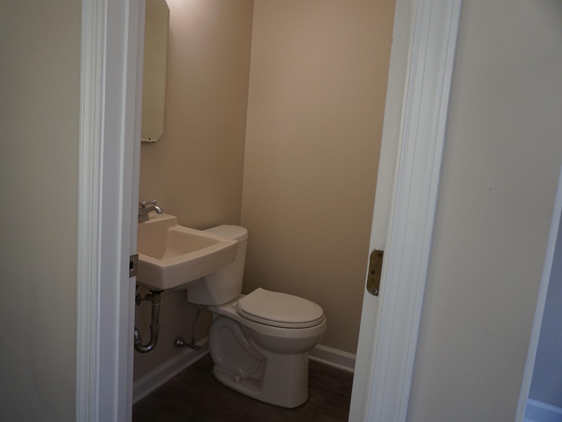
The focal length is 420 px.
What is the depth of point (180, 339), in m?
2.12
